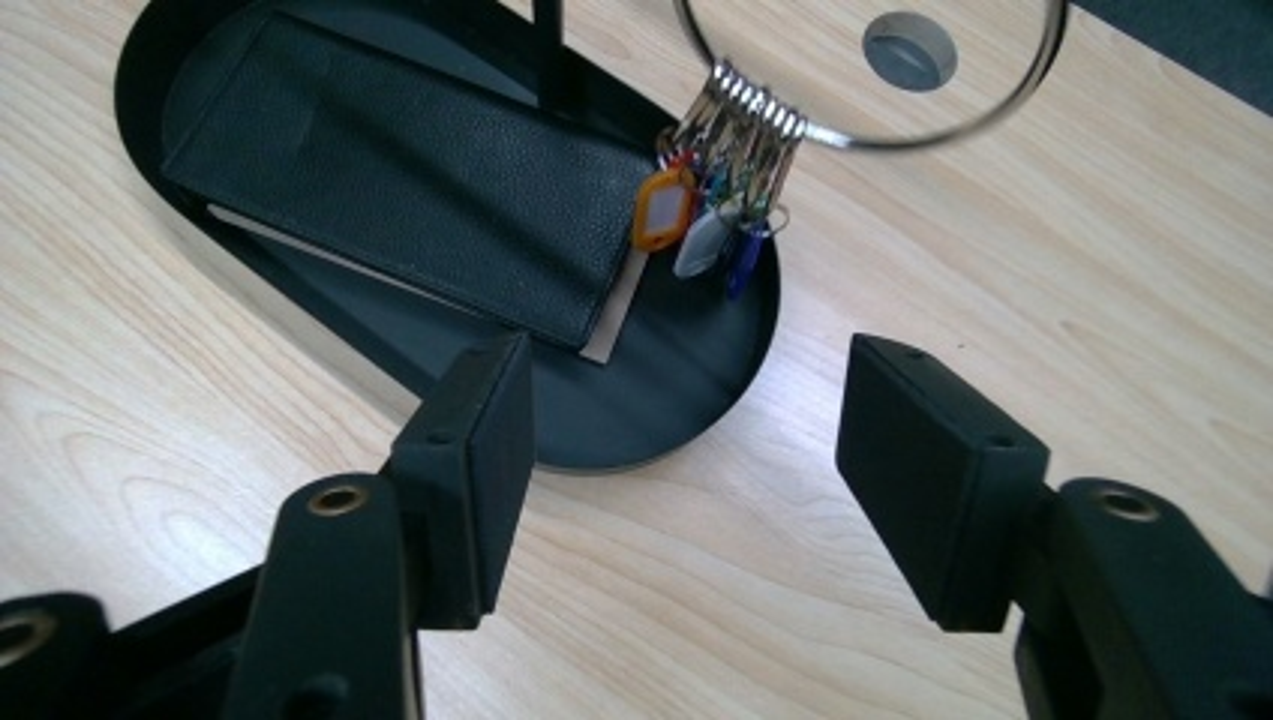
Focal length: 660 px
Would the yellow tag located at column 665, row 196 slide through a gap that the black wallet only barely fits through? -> yes
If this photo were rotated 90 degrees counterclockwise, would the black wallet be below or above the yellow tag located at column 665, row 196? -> below
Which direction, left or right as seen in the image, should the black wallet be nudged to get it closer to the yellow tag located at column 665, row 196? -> right
